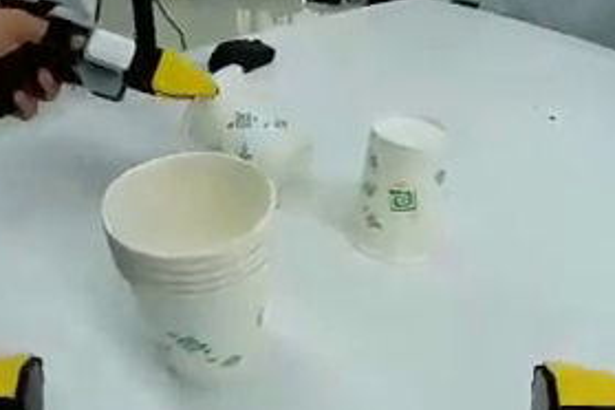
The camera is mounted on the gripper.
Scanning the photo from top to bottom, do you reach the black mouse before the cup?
yes
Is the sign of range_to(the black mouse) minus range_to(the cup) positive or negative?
positive
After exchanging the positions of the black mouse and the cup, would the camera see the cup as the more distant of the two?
yes
